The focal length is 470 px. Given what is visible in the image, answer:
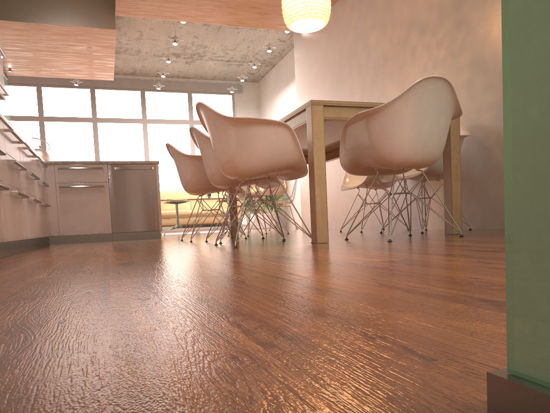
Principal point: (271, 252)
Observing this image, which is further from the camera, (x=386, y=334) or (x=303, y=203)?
(x=303, y=203)

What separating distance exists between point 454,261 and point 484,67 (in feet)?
9.77

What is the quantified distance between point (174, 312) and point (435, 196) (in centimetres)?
399

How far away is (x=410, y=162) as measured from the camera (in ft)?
8.69

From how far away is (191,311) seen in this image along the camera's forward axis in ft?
2.52

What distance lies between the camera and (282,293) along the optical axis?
92cm

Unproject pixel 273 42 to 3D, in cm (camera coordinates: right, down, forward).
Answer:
(3, -383, 865)

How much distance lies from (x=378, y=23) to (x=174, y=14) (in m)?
2.60

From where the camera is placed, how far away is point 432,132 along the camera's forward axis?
2606 millimetres

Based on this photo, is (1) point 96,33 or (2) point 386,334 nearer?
(2) point 386,334

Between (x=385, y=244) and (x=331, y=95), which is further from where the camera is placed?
(x=331, y=95)

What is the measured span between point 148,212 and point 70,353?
5.09 m

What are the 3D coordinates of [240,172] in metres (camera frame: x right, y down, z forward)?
(-0.18, -0.47, 2.79)

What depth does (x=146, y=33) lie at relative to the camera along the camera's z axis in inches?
315

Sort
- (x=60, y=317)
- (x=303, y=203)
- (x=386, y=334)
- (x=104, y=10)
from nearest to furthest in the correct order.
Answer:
(x=386, y=334) < (x=60, y=317) < (x=104, y=10) < (x=303, y=203)

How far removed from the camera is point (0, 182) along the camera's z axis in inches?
112

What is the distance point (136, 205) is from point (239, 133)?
120 inches

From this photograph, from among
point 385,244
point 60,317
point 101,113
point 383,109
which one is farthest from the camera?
point 101,113

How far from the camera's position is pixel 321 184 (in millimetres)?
2715

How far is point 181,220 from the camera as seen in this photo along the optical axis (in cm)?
883

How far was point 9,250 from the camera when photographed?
10.0 ft

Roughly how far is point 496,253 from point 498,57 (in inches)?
104

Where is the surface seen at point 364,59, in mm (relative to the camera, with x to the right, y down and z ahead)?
(1049, -2164, 5317)
